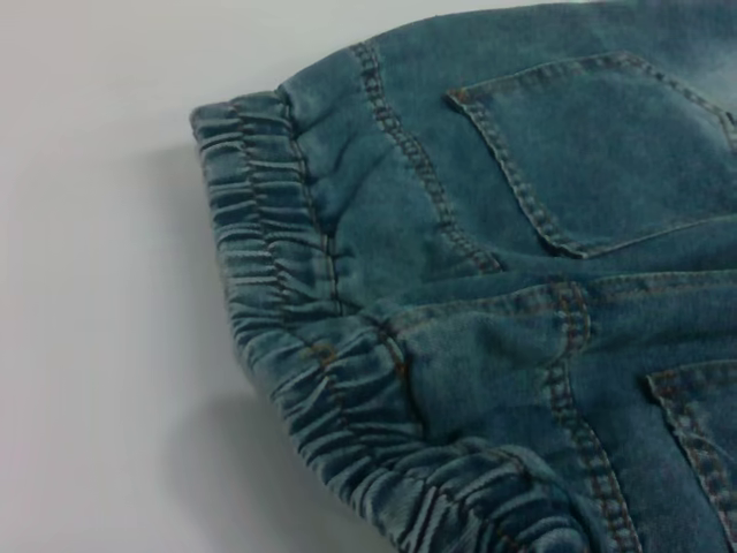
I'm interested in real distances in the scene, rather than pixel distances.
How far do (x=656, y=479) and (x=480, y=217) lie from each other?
12.1 centimetres

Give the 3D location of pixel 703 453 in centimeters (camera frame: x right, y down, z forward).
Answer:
(11.8, 6.0, 24.3)

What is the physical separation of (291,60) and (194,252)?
0.404 ft

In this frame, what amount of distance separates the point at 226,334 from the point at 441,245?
3.64 inches

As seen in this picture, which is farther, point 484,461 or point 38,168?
point 38,168

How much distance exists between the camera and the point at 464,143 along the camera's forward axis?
12.36 inches

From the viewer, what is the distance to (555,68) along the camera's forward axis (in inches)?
13.76

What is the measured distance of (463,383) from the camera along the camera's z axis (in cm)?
24.5

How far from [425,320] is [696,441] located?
0.334 feet

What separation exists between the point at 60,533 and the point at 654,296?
228 millimetres

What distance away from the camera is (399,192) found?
0.293 m

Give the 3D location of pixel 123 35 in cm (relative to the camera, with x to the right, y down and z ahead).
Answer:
(-11.5, -11.9, 34.6)

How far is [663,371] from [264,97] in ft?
0.622

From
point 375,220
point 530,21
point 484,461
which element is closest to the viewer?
point 484,461

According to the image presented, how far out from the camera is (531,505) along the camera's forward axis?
0.696 feet

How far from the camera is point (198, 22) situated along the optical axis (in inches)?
14.03

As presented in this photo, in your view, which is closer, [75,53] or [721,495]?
[721,495]

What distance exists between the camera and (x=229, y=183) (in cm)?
27.9

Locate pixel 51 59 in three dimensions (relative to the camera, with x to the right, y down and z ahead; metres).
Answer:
(-0.145, -0.103, 0.333)

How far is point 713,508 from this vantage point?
9.18 inches

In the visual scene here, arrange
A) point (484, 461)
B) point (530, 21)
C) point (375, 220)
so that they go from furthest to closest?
point (530, 21) > point (375, 220) > point (484, 461)

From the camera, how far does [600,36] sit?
368mm

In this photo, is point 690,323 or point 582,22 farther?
point 582,22
